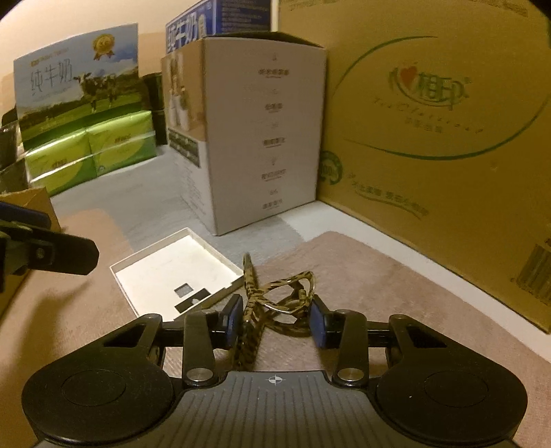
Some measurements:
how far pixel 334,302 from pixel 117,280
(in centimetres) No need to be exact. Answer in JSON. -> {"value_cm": 17}
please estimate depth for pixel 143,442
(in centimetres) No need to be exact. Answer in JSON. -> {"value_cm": 3}
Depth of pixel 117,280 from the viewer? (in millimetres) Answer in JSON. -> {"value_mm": 180}
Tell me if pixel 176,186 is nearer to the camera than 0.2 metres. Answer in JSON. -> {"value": false}
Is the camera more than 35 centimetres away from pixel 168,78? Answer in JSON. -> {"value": false}
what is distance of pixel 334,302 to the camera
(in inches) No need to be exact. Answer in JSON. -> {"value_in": 7}
